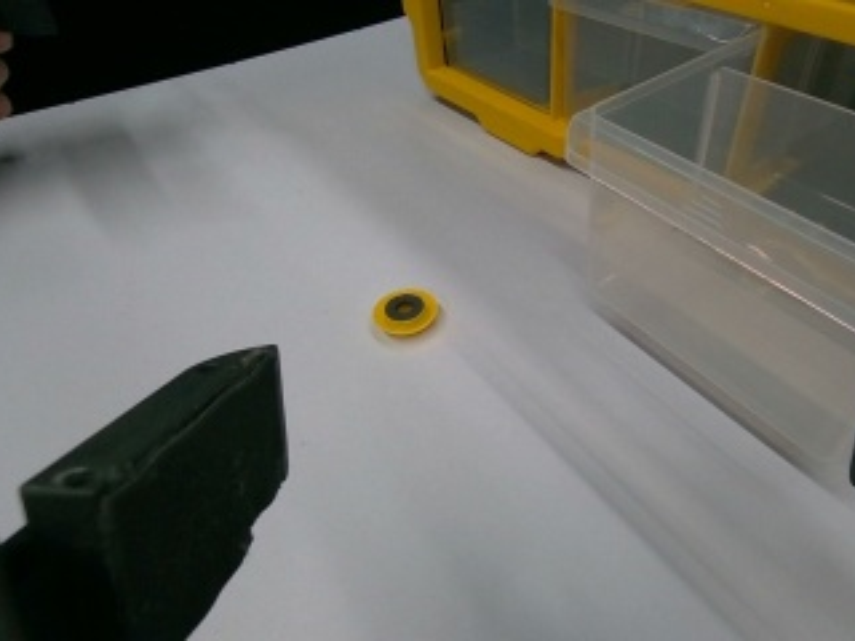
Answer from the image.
the small yellow disc measured width: 3 cm
the small yellow disc depth from viewpoint: 27 cm
